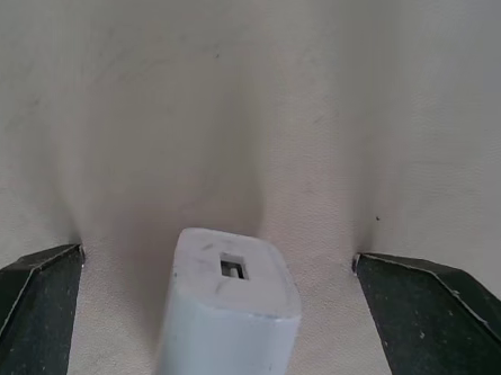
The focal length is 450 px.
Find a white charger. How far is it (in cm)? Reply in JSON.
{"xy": [233, 309], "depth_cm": 7.4}
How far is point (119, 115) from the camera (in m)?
0.096
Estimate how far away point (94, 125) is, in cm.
9.7
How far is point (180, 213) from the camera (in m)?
0.103
